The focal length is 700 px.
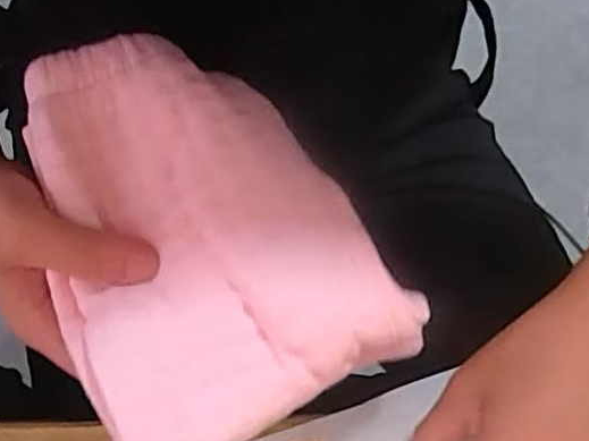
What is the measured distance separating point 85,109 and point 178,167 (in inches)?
1.93

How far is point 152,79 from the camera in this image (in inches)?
11.51

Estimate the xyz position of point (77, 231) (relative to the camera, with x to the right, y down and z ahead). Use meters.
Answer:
(-0.090, 0.005, 0.277)

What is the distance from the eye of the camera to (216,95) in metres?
0.29

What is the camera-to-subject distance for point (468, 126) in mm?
583

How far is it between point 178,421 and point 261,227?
8.1cm

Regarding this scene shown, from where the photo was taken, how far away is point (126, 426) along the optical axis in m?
0.25

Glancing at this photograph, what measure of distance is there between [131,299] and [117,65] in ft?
0.33

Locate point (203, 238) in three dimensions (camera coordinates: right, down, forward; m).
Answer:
(-0.038, 0.008, 0.279)

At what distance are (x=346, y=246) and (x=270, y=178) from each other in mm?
41

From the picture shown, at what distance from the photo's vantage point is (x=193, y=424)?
0.837 feet

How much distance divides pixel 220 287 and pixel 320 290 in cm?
3.9

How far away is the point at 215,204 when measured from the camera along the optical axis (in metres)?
0.28

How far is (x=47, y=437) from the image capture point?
0.33 metres

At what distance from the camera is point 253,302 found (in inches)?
10.60

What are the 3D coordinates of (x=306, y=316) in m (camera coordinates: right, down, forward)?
(0.004, 0.037, 0.264)

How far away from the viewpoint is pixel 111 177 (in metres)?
0.29

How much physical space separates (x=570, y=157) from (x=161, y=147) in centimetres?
106.8
